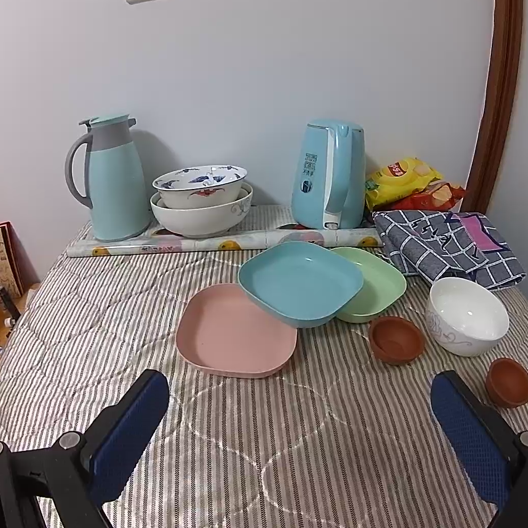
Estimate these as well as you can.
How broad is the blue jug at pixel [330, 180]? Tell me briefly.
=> Just about 129 mm.
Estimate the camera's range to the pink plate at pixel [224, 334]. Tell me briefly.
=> Depth: 382 mm.
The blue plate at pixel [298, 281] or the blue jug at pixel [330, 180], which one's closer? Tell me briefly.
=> Looks like the blue plate.
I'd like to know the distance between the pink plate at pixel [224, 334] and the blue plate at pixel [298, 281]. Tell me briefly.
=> Roughly 120 mm.
